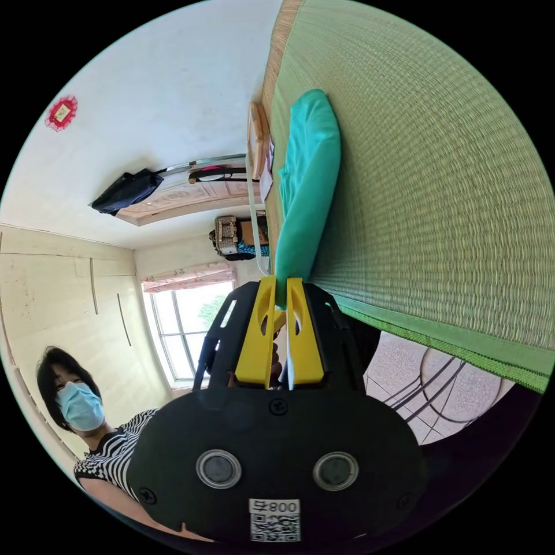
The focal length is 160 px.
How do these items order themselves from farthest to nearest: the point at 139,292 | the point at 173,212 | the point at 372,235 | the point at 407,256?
the point at 139,292
the point at 173,212
the point at 372,235
the point at 407,256

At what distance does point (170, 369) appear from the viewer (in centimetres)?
360.3

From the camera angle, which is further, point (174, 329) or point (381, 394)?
point (174, 329)

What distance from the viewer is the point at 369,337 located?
0.448m

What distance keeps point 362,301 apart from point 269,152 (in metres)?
0.899

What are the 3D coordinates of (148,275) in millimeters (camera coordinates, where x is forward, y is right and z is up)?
(3255, -3238, 191)

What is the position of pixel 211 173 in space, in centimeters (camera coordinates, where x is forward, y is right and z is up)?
(127.4, -65.9, 105.5)

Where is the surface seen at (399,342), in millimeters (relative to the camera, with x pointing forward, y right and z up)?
(865, 793, -392)

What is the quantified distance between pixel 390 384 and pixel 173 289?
412.5 cm

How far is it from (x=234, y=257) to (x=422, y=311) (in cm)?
331.2

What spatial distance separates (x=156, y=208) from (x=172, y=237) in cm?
128.5

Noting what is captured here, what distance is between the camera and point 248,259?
331.0 cm

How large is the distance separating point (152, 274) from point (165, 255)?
588mm

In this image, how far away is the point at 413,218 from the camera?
0.448ft

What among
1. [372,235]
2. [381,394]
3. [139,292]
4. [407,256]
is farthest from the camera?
[139,292]

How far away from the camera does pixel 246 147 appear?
3.729 ft

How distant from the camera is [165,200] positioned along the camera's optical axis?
1.725 meters

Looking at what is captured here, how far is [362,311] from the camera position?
24.3cm

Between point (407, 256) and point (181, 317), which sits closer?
point (407, 256)

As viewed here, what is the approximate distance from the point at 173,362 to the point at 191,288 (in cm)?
237.4

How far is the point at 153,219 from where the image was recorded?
2.116 meters

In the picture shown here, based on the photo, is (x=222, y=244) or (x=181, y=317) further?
(x=181, y=317)

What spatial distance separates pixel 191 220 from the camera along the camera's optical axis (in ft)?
8.309
